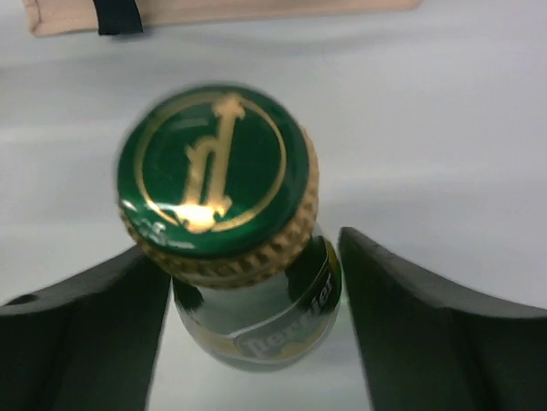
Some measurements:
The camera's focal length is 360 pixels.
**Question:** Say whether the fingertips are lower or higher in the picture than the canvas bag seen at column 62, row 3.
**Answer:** The fingertips are lower in the picture.

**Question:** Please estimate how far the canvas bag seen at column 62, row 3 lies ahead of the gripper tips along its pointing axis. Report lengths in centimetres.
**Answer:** Still 24.1 centimetres.

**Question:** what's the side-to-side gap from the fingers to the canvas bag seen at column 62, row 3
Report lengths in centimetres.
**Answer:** Probably 17.0 centimetres to the left.

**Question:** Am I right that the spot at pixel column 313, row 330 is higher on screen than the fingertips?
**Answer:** No.

